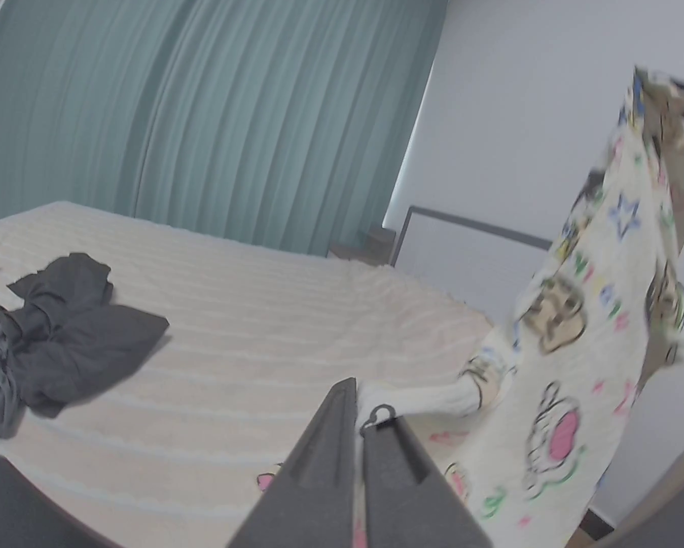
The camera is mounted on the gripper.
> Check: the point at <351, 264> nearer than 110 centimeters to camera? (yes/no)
no
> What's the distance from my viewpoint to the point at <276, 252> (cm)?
135.5 centimeters
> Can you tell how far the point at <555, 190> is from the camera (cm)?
81.8 centimeters
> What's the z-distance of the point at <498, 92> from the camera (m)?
1.080 meters
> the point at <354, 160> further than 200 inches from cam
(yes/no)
no
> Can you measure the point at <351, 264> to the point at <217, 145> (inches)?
42.6 inches
